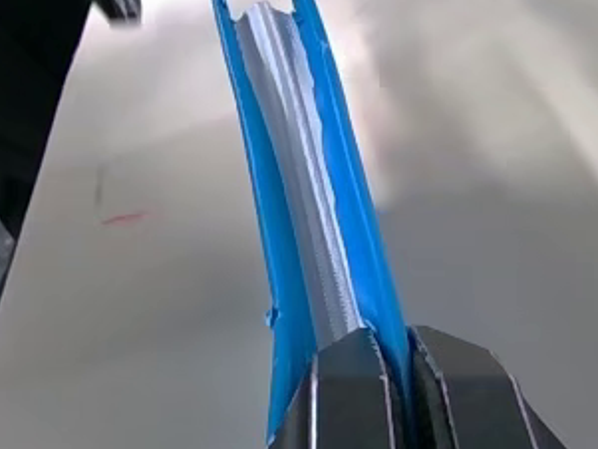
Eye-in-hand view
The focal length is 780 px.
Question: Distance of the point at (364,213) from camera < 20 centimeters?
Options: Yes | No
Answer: Yes

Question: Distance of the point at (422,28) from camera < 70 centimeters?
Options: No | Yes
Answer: Yes

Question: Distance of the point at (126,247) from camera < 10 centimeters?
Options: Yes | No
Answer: No

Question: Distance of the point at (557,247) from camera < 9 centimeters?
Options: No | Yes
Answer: No

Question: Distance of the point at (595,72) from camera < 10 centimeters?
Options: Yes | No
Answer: No

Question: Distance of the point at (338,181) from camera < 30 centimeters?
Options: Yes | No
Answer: Yes

